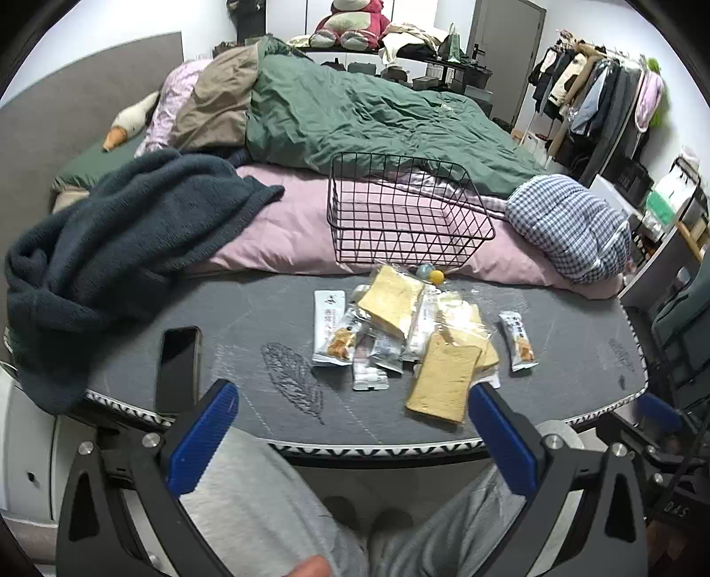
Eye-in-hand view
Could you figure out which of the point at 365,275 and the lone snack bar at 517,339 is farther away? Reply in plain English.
The point at 365,275 lies farther out.

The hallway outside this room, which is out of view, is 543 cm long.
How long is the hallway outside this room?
The hallway is 543 cm long.

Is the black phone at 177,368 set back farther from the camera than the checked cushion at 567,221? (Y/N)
N.

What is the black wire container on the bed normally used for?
Holding or storing things

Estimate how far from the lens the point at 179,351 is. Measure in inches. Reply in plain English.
The point at 179,351 sits about 14.7 inches away.

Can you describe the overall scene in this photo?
The photo shows a lived-in bedroom with a bed covered in bedding and a grey surface in front of it holding wrapped food and other items. Clothes hang on a rack at the back right, and a large plush toy sits in the background. Two gripper jaws with blue pads reach in from the bottom.

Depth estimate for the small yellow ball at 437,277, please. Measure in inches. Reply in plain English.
Roughly 18.1 inches.

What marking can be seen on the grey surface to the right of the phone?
It has a dark leaf or feather design.

